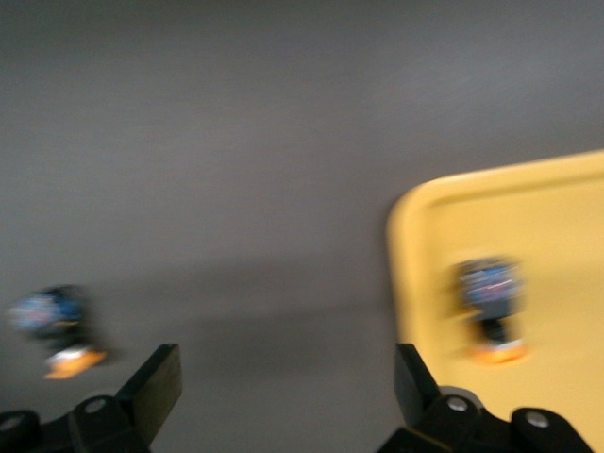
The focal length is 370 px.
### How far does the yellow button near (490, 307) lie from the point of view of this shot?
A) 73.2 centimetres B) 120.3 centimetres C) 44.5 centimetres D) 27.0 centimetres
D) 27.0 centimetres

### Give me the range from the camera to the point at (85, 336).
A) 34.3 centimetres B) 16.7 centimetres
A) 34.3 centimetres

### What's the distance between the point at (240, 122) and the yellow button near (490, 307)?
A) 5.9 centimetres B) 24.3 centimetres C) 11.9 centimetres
B) 24.3 centimetres

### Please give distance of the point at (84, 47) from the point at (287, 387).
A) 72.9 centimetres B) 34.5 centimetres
B) 34.5 centimetres

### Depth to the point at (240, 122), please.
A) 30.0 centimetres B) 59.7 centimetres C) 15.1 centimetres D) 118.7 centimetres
A) 30.0 centimetres

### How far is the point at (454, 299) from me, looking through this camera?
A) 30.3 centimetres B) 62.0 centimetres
A) 30.3 centimetres

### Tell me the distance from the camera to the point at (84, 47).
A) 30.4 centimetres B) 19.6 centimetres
A) 30.4 centimetres

